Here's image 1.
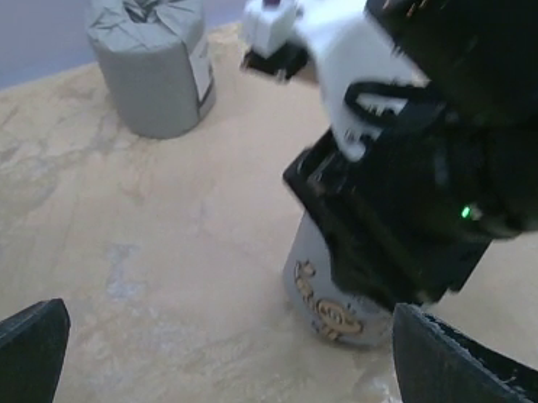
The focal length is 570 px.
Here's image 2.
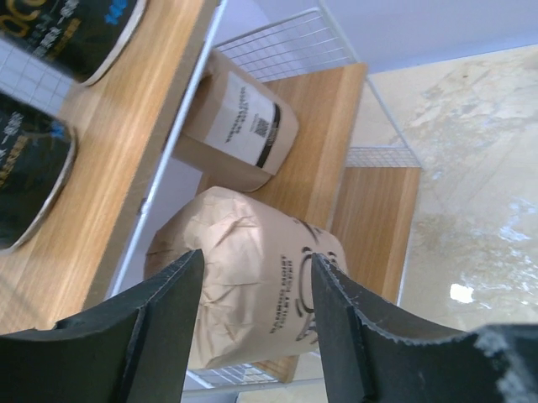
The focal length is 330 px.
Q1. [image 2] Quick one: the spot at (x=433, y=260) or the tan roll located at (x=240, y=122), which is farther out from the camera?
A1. the spot at (x=433, y=260)

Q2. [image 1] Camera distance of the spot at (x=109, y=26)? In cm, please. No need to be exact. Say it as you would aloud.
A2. forty-eight centimetres

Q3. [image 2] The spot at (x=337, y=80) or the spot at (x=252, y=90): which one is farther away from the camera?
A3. the spot at (x=337, y=80)

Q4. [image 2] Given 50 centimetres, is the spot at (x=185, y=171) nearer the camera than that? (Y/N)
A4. Y

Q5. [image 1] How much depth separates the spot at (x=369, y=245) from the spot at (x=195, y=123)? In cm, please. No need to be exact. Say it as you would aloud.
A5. twenty-eight centimetres

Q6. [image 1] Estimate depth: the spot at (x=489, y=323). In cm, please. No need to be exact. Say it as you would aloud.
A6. forty-four centimetres

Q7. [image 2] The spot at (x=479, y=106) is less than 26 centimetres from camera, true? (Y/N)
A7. N

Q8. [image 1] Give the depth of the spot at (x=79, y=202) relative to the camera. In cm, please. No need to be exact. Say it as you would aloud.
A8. fifty-two centimetres

